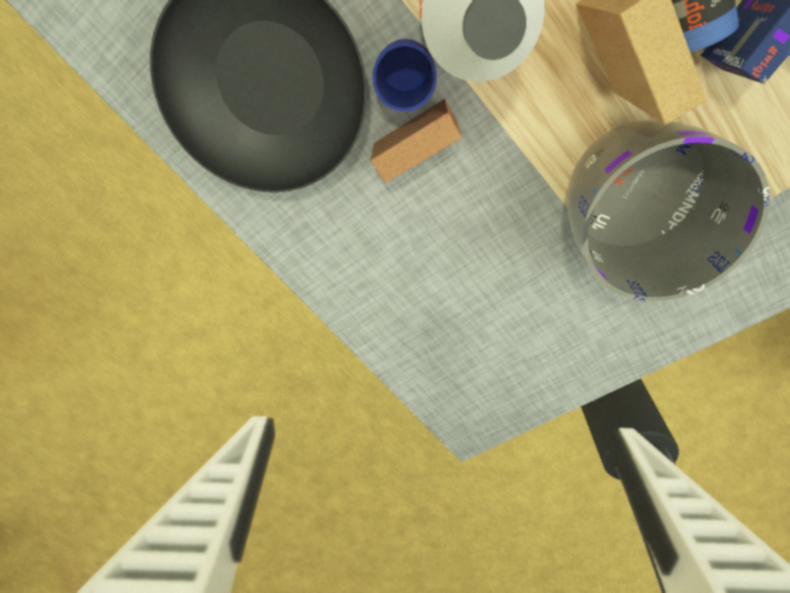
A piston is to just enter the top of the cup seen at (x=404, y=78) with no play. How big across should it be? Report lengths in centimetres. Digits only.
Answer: 4.3
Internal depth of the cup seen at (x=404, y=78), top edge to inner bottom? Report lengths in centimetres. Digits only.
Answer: 4.8
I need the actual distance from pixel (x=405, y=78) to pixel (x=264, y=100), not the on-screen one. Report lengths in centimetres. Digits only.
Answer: 12.0
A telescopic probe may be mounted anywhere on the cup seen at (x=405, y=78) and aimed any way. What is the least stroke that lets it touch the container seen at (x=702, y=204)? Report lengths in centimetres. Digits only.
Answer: 14.0
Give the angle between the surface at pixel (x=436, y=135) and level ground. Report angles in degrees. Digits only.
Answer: 0
